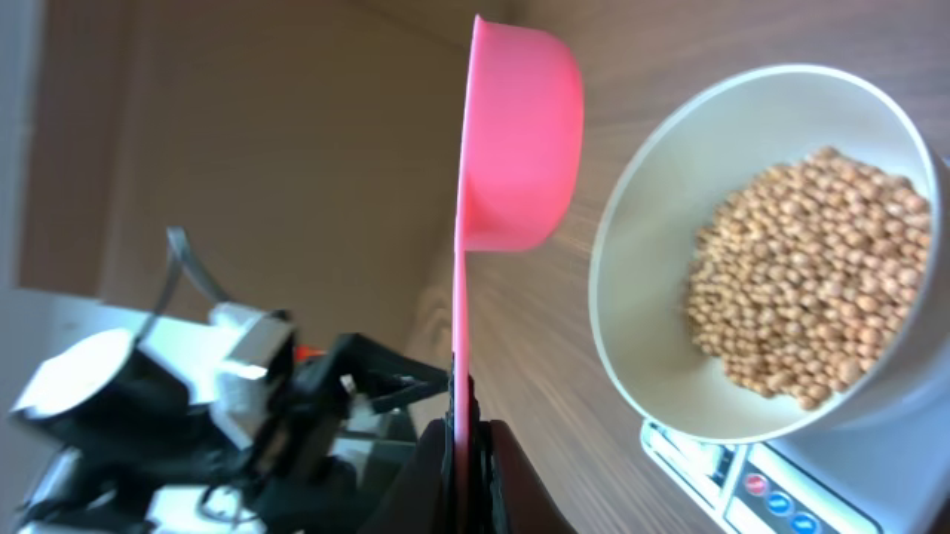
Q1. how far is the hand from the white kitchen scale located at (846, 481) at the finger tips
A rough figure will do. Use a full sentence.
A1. The white kitchen scale located at (846, 481) lies roughly 9 inches from the fingertips.

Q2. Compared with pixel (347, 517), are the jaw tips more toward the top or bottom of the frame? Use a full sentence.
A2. The jaw tips are closer to the top edge than pixel (347, 517).

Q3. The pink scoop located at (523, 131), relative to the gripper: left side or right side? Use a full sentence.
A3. In the photo, the pink scoop located at (523, 131) is found to the right of the gripper.

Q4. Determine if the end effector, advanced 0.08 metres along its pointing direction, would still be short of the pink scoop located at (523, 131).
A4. no

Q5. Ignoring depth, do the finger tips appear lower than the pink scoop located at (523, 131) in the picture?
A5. Yes.

